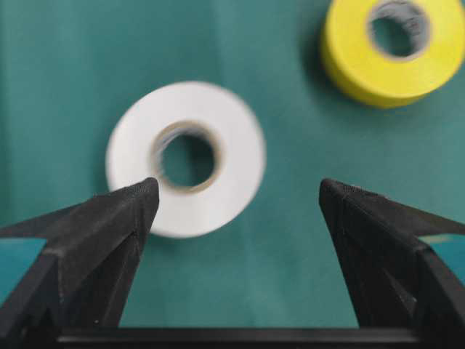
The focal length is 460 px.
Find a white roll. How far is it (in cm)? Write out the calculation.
Location: (202, 109)
Endpoints: (136, 103), (240, 211)
Span in pixels = √((240 - 136)² + (211 - 103)²) = 150 px
Physical span ≈ 7.5 cm
Distance from the camera = focal length × physical span / span in pixels = 460 × 7.5 / 150 = 23.0 cm
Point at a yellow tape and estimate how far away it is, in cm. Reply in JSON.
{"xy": [383, 80], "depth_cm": 23.9}
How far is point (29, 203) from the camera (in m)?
0.24
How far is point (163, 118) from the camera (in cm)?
23.1
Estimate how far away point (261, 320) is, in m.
0.23
